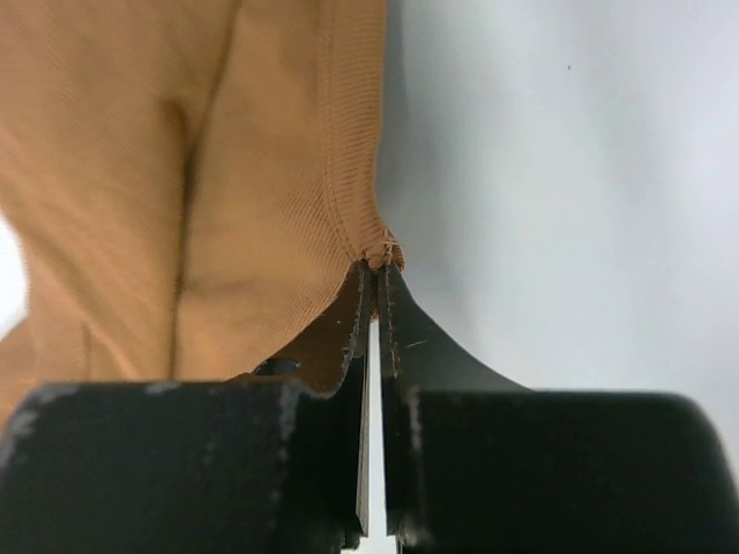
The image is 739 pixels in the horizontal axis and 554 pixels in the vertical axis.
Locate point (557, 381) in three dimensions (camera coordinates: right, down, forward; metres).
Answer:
(0.067, 0.037, 0.164)

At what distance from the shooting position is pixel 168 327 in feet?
0.66

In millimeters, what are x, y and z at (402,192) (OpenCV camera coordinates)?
(10, -32, 164)

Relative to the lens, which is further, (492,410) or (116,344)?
(116,344)

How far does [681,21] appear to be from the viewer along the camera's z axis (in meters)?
0.13

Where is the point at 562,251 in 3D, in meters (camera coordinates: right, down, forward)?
(0.064, -0.010, 0.154)

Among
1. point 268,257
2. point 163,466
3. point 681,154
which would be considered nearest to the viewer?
point 163,466

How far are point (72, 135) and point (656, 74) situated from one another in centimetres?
19.4

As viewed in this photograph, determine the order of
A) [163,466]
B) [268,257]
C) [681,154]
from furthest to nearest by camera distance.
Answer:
[268,257] > [681,154] > [163,466]

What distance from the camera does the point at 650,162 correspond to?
5.60 inches

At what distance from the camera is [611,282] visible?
0.15 m

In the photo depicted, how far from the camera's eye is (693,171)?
0.14m

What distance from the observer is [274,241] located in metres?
0.17

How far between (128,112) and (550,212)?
0.15 metres

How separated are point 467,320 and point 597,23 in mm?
105

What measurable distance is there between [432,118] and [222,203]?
0.09 metres

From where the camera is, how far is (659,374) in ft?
0.51

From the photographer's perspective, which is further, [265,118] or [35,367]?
[35,367]

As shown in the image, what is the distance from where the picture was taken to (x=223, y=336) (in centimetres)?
19.5

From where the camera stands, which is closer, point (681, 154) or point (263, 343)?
point (681, 154)

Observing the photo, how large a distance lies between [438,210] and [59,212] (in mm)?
146

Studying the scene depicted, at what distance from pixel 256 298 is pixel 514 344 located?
0.336 feet

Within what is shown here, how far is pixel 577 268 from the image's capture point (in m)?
0.15
